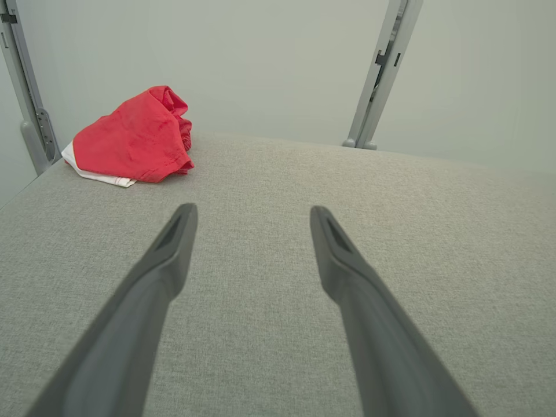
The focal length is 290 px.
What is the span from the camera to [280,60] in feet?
2.54

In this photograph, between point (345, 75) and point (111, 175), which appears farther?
point (345, 75)

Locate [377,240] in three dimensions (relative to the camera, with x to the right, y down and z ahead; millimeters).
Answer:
(111, 35, 333)

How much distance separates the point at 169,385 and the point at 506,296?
0.33 meters

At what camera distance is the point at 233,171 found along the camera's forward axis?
1.316 feet

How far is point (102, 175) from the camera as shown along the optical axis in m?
0.35

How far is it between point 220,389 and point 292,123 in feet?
2.62

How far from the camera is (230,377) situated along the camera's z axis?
20.7cm

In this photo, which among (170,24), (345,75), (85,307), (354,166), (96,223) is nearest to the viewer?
(85,307)

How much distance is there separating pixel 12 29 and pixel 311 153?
0.86 metres

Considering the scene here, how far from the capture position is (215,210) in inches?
12.87

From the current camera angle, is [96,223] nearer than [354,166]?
Yes

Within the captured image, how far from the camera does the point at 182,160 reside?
0.35m

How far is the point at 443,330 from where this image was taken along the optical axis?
0.26 m

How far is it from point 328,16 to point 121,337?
33.99 inches

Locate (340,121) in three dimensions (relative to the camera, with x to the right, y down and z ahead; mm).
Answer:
(194, -273, 896)

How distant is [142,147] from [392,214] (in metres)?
0.34

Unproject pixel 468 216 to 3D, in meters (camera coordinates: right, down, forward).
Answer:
(0.252, 0.011, 0.400)

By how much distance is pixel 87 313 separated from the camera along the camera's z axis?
0.21 m

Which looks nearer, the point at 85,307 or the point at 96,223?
the point at 85,307

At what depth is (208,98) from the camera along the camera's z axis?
2.685ft

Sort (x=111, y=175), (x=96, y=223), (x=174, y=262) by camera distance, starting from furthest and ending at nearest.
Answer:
1. (x=111, y=175)
2. (x=96, y=223)
3. (x=174, y=262)

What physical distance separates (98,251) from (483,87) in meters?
1.05
